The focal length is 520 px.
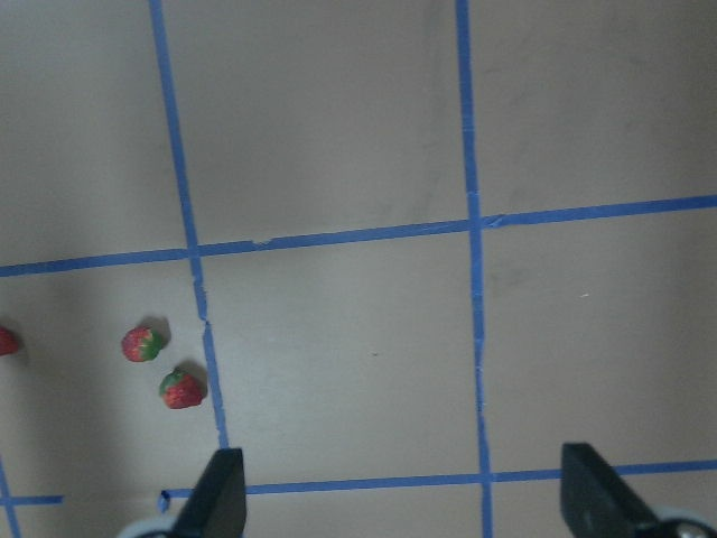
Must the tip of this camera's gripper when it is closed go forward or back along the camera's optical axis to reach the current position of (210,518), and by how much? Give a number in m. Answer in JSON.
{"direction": "back", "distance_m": 0.047}

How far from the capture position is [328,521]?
503 mm

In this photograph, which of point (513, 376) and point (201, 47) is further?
point (513, 376)

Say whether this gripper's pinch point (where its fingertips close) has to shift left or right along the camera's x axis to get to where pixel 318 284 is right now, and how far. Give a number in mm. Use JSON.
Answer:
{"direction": "left", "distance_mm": 48}

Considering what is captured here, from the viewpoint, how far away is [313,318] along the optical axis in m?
0.462

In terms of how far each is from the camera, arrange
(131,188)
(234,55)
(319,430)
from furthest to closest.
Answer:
1. (319,430)
2. (131,188)
3. (234,55)

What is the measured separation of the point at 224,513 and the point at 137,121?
0.395 metres

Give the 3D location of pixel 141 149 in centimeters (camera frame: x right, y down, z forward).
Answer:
(-18.6, -10.4, 44.2)

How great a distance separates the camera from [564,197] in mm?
426

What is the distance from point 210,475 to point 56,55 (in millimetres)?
437

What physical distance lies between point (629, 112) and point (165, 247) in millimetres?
400

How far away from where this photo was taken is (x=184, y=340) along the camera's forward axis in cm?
47.5

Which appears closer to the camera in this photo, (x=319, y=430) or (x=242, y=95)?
(x=242, y=95)

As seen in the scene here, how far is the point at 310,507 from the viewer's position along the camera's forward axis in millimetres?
501

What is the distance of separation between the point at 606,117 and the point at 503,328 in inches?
7.51

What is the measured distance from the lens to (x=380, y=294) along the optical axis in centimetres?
45.4

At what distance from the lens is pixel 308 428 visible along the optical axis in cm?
48.5

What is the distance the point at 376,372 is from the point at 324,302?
80 millimetres

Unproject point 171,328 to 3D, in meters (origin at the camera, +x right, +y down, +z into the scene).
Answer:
(-0.171, 0.052, 0.474)

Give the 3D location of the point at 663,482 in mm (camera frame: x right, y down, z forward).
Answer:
(277, 193, 472)

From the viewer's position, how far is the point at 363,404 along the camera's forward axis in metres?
0.476

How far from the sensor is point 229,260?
0.457 m

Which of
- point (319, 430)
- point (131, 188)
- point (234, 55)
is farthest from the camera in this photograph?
point (319, 430)

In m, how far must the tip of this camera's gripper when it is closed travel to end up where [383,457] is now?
0.346

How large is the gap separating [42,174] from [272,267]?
0.713 feet

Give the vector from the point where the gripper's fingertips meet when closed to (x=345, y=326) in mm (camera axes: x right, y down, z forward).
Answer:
(-25, -9, 302)
